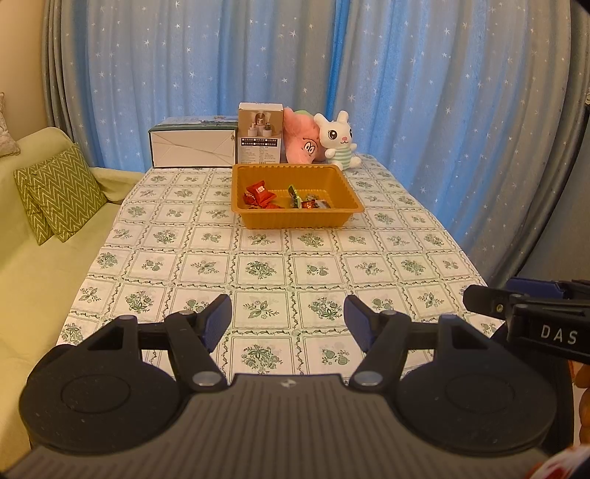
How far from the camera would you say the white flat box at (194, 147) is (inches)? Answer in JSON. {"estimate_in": 30.0}
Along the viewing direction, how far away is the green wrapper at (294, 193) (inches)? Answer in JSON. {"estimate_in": 24.8}
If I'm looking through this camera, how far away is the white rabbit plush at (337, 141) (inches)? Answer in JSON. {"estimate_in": 31.0}
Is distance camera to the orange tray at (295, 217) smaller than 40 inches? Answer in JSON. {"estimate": true}
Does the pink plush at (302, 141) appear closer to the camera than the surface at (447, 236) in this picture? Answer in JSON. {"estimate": false}
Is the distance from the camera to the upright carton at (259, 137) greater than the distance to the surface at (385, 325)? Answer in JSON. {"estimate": true}
